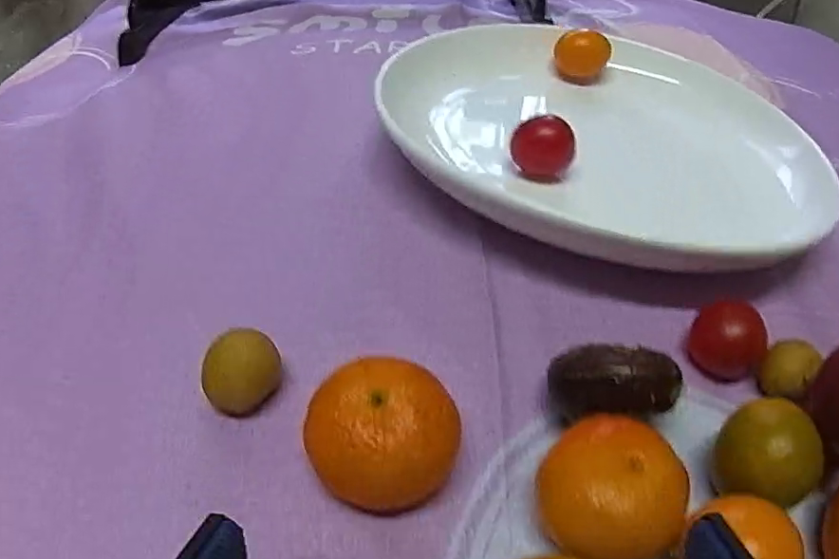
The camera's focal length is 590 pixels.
Q1. Relative to the cherry tomato located at (727, 337), is the camera's pointing error a rightward one?
A1. no

Q2. Suppose the cherry tomato located at (727, 337) leans over sideways onto the small orange fruit located at (379, 427). Which side of the cherry tomato located at (727, 337) should be propped, left or right, camera's view?
A2. left

Q3. If y increases upward from the bottom of the image, is the y of the cherry tomato located at (727, 337) minus the y of the small orange fruit located at (379, 427) positive or negative?
A3. positive

